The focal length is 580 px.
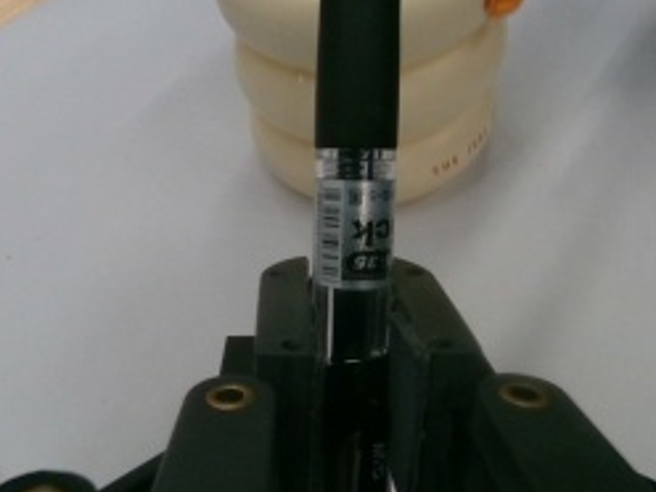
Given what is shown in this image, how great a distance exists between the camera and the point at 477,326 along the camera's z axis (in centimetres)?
20.5

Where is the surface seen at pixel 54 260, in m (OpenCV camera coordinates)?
(-0.120, 0.006, 0.242)

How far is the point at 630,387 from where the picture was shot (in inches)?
7.38

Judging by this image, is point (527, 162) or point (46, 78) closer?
point (527, 162)

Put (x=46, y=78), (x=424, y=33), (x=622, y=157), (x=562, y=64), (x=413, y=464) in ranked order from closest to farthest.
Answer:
1. (x=413, y=464)
2. (x=424, y=33)
3. (x=622, y=157)
4. (x=562, y=64)
5. (x=46, y=78)

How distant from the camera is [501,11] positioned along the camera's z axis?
0.184 m

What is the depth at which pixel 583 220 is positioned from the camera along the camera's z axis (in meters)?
0.229

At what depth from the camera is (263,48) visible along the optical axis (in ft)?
0.617

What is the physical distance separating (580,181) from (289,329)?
196mm

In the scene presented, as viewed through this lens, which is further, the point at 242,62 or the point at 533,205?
the point at 533,205

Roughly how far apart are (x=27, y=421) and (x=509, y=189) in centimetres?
20.7

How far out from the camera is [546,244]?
22.4 centimetres

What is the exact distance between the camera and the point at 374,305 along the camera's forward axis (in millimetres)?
83

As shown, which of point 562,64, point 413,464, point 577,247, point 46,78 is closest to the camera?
point 413,464

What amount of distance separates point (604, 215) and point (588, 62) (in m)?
0.095

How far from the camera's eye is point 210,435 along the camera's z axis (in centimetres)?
6.2

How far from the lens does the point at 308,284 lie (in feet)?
0.309

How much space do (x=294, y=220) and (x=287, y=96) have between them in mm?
59

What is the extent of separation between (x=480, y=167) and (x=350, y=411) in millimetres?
188

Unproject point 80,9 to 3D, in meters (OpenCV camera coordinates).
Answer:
(-0.163, -0.155, 0.370)

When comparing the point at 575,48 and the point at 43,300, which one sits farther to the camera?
the point at 575,48

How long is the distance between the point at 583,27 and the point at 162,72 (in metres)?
0.220

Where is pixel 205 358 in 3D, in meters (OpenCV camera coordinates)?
(-0.046, 0.041, 0.207)
